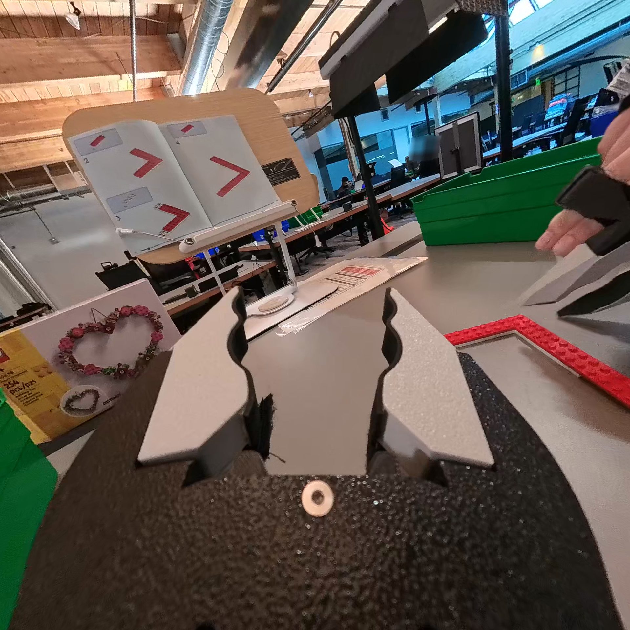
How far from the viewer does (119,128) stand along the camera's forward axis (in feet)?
1.197

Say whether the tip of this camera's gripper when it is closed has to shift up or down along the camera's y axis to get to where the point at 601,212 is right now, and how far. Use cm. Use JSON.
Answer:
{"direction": "up", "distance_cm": 5.2}

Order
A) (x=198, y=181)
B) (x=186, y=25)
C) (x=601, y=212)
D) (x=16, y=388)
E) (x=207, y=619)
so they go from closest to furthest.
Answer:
(x=207, y=619) < (x=601, y=212) < (x=16, y=388) < (x=198, y=181) < (x=186, y=25)

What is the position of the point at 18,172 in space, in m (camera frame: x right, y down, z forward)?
(-5.487, -2.645, 4.892)

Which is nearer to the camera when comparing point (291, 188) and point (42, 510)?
point (42, 510)

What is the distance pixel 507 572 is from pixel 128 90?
6273mm

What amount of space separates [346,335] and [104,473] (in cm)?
29.4

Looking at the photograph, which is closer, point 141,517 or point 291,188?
point 141,517

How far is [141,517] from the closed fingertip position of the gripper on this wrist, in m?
0.120

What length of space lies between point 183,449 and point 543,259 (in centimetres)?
44.5

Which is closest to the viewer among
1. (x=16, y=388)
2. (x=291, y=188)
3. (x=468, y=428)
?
(x=468, y=428)

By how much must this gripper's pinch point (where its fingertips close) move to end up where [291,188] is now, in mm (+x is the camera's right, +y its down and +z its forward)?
(-44, -221, 340)

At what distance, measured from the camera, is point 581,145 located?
448 mm

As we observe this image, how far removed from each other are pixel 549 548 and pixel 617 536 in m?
0.118

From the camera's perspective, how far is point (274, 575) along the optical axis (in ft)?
0.134

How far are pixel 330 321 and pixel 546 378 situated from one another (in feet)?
0.814

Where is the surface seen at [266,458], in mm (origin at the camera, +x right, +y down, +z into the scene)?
(-37, 111, 205)

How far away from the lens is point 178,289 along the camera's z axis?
6.624 ft

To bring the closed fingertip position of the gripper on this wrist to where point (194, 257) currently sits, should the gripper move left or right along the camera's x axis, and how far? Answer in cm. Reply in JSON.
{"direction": "left", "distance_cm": 168.7}

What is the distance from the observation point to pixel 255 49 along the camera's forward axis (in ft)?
10.409

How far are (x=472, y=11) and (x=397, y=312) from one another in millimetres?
588

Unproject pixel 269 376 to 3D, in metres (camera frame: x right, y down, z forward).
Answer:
(-0.053, 0.072, 0.308)

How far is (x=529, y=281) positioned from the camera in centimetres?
30.8

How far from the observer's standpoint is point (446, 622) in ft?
0.122

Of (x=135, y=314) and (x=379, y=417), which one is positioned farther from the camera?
(x=135, y=314)

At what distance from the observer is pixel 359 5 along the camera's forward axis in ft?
13.729

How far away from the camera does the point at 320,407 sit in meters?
0.236
